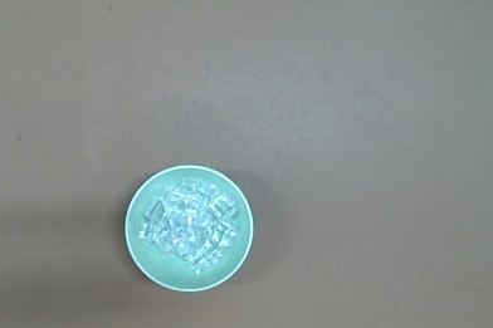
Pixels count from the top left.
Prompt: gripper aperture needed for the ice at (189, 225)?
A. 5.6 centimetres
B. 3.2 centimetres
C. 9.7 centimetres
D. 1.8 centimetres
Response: C. 9.7 centimetres

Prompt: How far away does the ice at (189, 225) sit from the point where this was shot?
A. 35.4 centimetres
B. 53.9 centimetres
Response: B. 53.9 centimetres

